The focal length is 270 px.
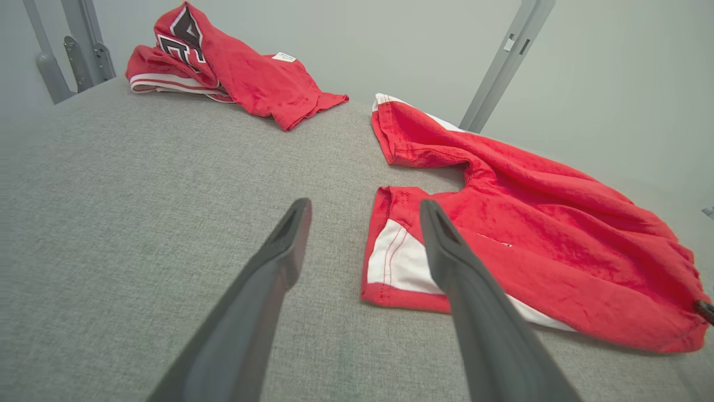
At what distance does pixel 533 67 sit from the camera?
26.37 inches

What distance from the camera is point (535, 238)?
0.232m

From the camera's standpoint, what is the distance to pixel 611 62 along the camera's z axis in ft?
2.132

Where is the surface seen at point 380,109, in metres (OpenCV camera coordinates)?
(0.029, -0.108, 0.364)

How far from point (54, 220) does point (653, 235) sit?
1.523ft

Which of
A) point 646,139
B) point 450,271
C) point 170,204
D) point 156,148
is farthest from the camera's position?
point 646,139

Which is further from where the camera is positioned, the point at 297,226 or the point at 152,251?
the point at 152,251

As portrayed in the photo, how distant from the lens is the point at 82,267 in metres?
0.154

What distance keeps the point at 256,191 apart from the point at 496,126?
74.8cm

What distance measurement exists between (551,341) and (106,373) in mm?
270

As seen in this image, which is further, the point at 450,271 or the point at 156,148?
the point at 156,148

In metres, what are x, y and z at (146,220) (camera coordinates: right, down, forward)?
(-0.146, 0.021, 0.184)

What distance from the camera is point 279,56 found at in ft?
1.301

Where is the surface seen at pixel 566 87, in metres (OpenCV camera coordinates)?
(0.541, -0.267, 0.694)

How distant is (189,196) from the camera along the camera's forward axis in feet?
0.677

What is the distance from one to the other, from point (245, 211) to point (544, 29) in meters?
0.768

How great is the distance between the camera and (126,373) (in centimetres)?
12.7

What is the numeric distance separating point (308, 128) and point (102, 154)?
0.621 ft

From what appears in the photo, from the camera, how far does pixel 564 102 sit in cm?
72.0

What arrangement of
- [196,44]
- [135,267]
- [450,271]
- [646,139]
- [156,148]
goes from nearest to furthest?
[450,271] < [135,267] < [156,148] < [196,44] < [646,139]

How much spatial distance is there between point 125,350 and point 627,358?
0.330 m

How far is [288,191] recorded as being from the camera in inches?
9.11

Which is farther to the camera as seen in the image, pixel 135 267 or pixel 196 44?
pixel 196 44
